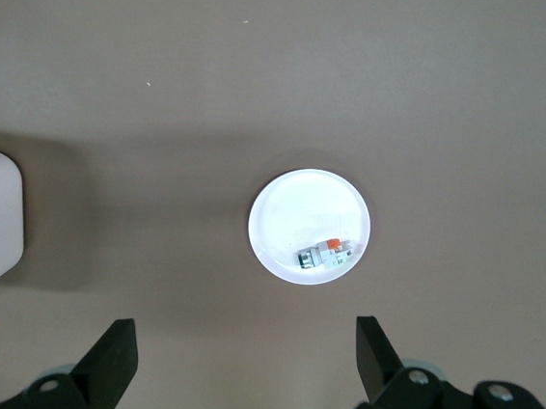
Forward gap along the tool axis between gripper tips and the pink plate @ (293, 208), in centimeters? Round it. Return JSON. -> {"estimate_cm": 41}
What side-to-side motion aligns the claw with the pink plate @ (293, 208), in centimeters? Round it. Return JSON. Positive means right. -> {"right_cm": 5}
